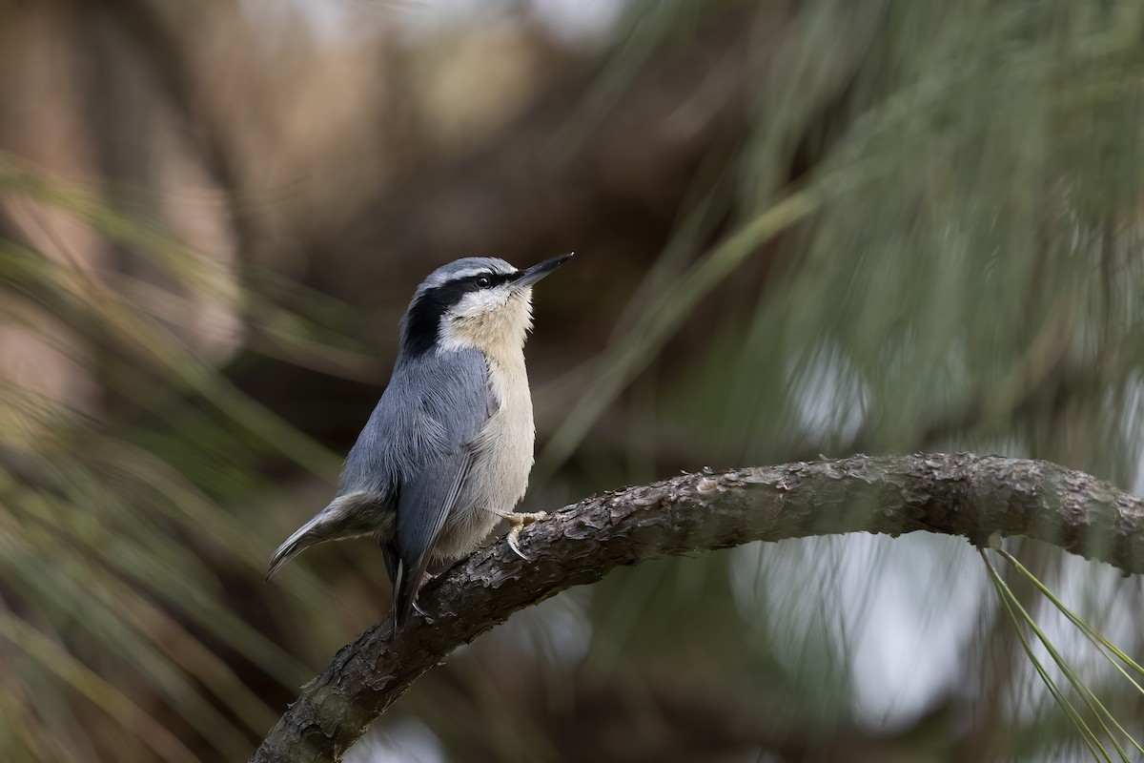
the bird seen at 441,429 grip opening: 4.3 centimeters.
